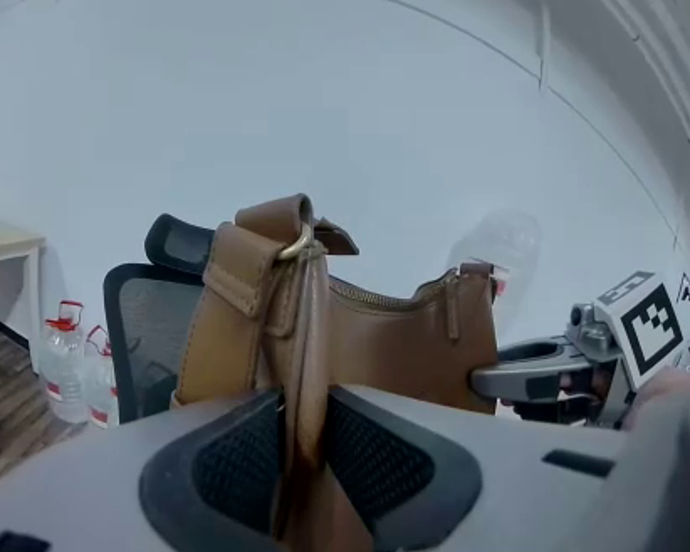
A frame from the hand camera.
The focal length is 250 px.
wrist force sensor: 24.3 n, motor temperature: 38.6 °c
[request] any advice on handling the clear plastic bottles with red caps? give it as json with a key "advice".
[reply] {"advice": "lift them by the red handle, keep them upright and don't squeeze the thin plastic sides"}
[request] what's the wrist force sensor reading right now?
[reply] the wrist force sensor reads 24.3 n.
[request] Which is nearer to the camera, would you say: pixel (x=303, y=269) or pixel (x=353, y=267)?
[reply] pixel (x=303, y=269)
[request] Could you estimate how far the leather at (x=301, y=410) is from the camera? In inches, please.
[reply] around 3.8 in
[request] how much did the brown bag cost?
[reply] i can't tell what the bag cost from a photo.
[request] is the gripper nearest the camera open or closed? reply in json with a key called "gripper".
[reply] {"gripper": "closed"}
